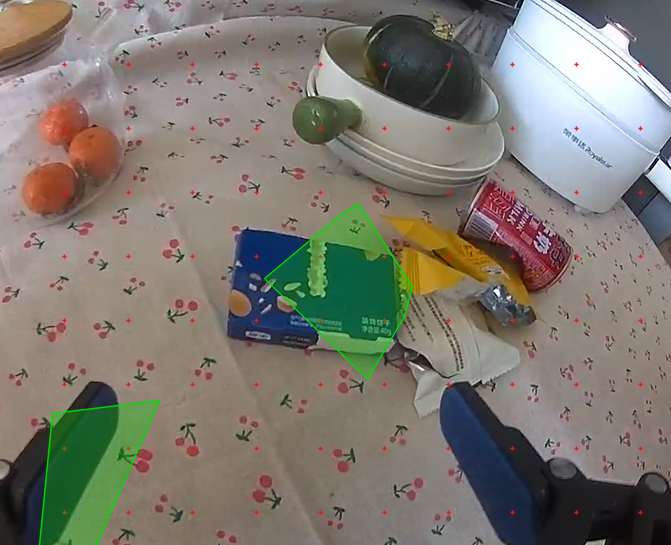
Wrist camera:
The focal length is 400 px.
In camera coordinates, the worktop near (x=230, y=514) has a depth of 16 cm.
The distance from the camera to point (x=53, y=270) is 19 cm.
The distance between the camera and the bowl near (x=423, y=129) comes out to 25 cm.
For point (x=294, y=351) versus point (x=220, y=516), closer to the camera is point (x=220, y=516).
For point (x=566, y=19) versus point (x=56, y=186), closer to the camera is point (x=56, y=186).
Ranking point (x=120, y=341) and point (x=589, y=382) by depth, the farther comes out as point (x=589, y=382).
